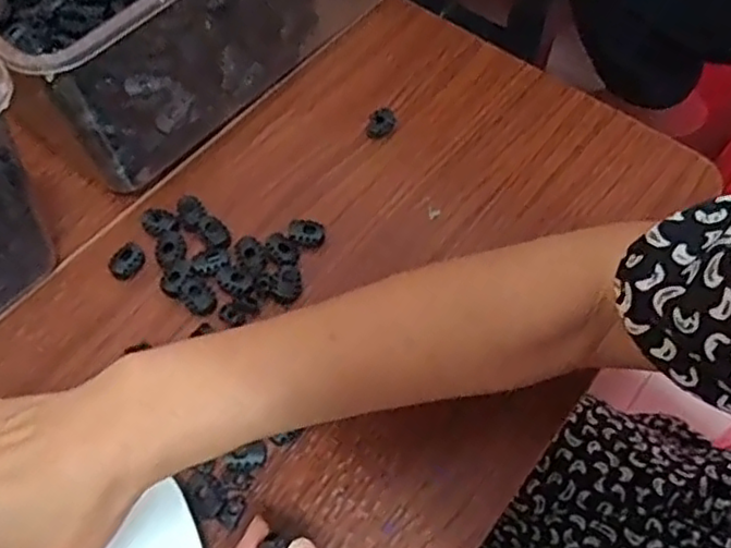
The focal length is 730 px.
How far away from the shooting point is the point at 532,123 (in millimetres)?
496

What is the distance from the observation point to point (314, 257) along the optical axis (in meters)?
0.441

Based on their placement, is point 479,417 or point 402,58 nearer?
point 479,417

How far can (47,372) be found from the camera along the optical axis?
40.6cm

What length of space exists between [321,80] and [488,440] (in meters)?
0.271

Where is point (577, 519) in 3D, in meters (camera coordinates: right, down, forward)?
(0.138, 0.159, 0.477)

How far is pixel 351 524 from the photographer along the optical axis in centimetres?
37.0

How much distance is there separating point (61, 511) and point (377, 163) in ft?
0.937

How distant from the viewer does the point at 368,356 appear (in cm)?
31.1

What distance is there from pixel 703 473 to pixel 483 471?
0.182 metres

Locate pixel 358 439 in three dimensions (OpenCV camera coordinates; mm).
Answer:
(-3, 88, 389)

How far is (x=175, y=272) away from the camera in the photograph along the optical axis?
42.9 centimetres

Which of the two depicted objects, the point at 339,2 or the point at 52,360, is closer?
the point at 52,360

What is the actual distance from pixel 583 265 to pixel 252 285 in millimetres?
194

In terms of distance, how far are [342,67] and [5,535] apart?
0.362 meters

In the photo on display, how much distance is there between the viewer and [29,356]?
411mm

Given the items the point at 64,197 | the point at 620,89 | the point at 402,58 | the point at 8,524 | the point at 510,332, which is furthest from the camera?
the point at 620,89

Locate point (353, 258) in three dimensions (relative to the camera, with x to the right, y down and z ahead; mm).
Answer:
(-7, -9, 445)

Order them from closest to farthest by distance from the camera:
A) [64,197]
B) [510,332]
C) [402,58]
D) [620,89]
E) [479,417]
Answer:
[510,332] < [479,417] < [64,197] < [402,58] < [620,89]

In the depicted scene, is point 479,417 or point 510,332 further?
point 479,417

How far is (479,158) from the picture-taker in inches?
18.90

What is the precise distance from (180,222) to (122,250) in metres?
0.038

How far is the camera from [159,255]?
1.430 feet
